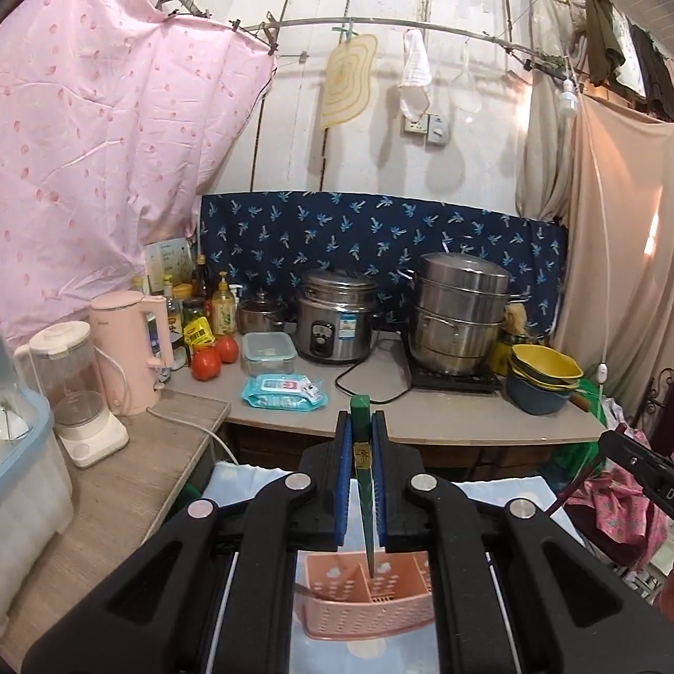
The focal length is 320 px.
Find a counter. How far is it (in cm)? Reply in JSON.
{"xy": [464, 420], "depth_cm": 75.1}
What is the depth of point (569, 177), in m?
0.92
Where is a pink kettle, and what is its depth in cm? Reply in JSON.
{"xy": [127, 351], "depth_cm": 51.0}
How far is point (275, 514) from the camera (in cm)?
6.2
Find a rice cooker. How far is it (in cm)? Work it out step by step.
Pixel: (336, 322)
Endpoints: (297, 314), (372, 320)
Apparent size = √((372 - 297)² + (320 - 314)²) = 75 px
Physical size ≈ 22.5 cm
Depth = focal length × physical size / apparent size = 320 × 22.5 / 75 = 96.0 cm
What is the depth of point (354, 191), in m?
1.14
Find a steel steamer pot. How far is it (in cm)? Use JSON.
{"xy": [459, 327], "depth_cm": 82.1}
